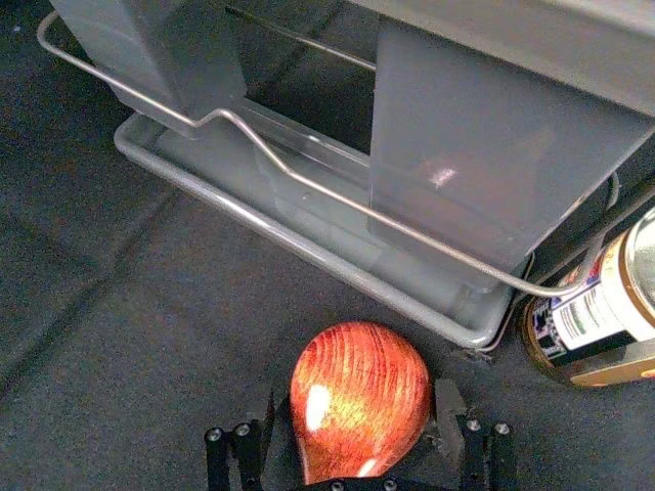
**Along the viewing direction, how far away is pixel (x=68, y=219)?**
23 centimeters.

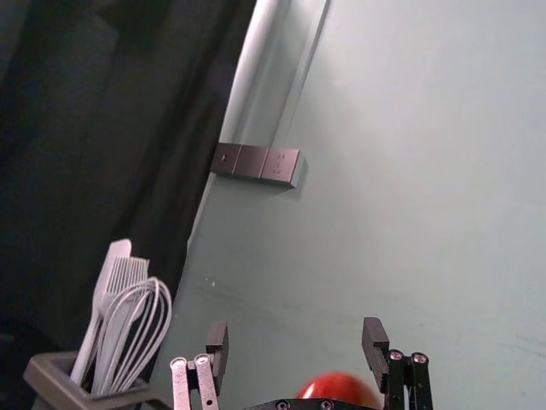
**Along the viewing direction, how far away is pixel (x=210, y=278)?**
89 centimeters.

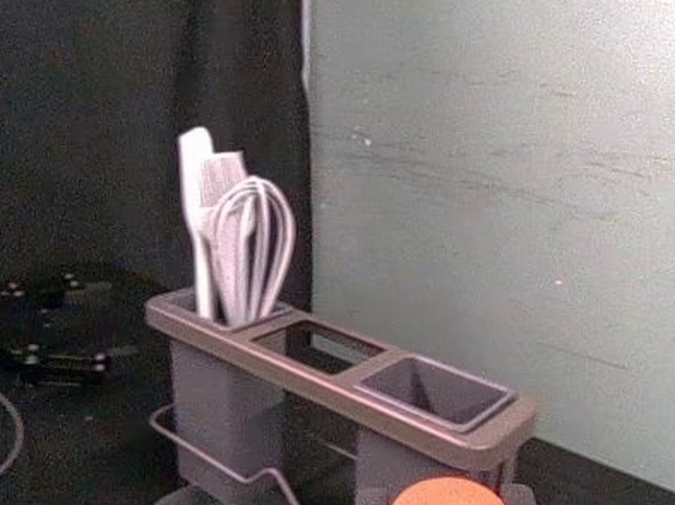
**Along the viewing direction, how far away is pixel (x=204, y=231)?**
41 centimeters.

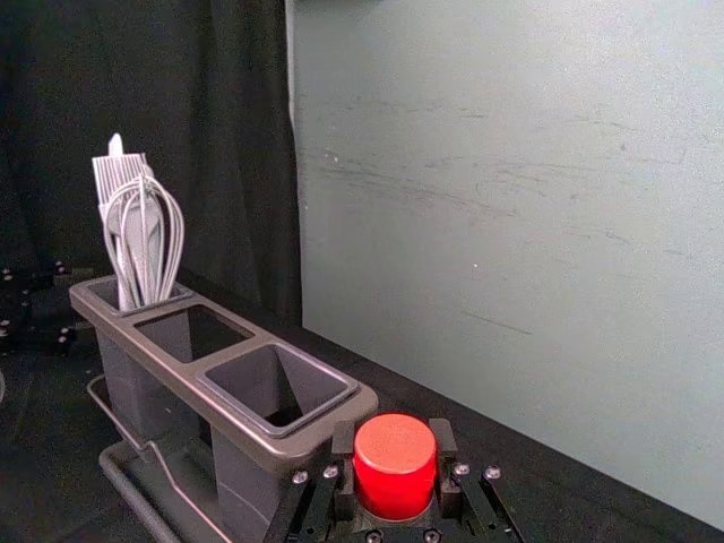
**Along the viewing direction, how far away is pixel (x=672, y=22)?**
50 centimeters.

